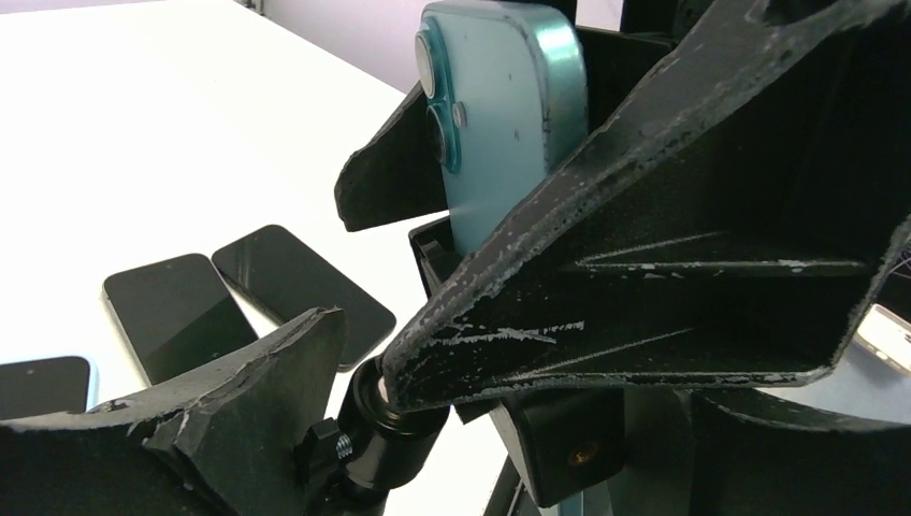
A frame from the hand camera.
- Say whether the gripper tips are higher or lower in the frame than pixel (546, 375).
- higher
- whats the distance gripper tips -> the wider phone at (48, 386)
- 26.9 centimeters
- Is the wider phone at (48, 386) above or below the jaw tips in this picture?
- below
